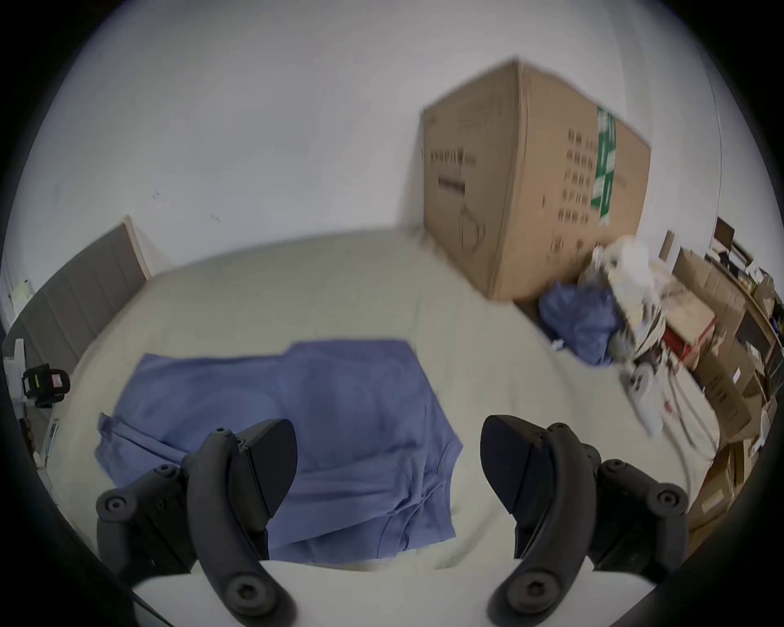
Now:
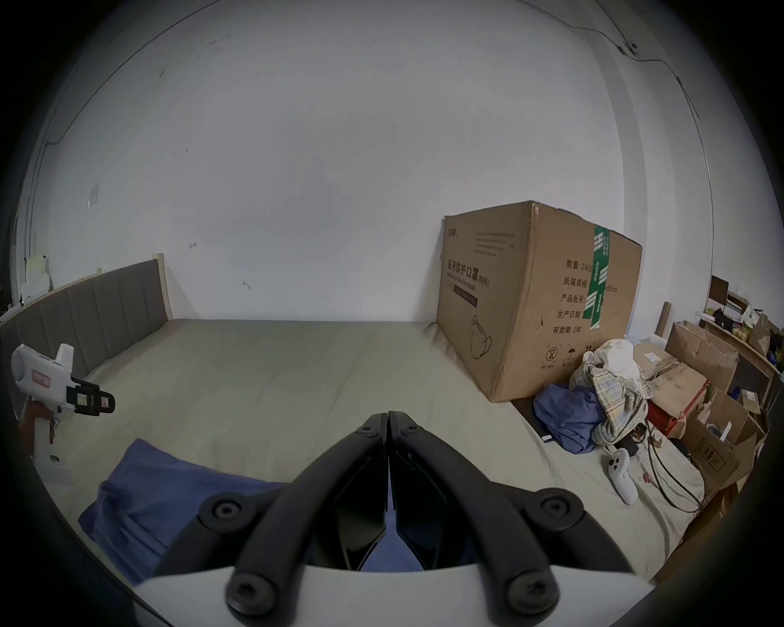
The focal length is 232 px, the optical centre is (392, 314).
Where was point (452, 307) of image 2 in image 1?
[438, 203]
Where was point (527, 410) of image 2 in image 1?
[531, 312]
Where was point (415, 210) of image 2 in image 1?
[389, 106]
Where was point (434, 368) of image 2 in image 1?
[421, 267]
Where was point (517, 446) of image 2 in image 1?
[524, 352]
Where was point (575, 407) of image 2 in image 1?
[590, 309]
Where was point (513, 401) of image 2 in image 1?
[515, 300]
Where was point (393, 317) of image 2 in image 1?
[375, 224]
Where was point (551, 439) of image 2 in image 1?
[564, 345]
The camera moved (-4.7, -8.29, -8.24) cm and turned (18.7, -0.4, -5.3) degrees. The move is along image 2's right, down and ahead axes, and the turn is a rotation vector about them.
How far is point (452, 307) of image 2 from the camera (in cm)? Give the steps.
Same point in image 1: (438, 203)
Lens distortion: too large to triangulate
Depth ≈ 88.5 cm
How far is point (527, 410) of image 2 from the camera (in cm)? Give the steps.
Same point in image 1: (531, 312)
Lens distortion: too large to triangulate
Depth ≈ 50.5 cm
